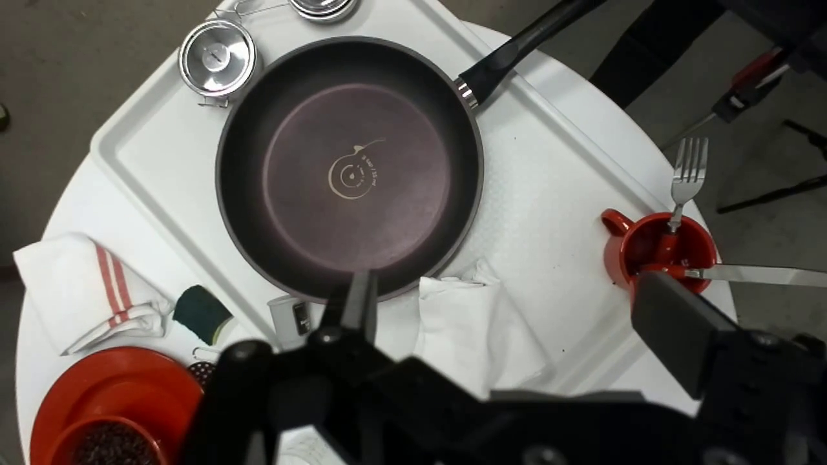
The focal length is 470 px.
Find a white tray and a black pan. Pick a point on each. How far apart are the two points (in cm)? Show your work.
White tray: at (543, 212), depth ≈ 57.5 cm
Black pan: at (354, 171), depth ≈ 60.9 cm
Offset in the image plane ≈ 23.9 cm
Depth offset = 60.9 - 57.5 = 3.4 cm
Straight-line distance = sqrt(offset in the image plane^2 + depth offset^2) = sqrt(23.9^2 + 3.4^2) = 24.1 cm
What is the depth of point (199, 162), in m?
0.630
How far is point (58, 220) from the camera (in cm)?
65.3
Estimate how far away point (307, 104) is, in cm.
62.2
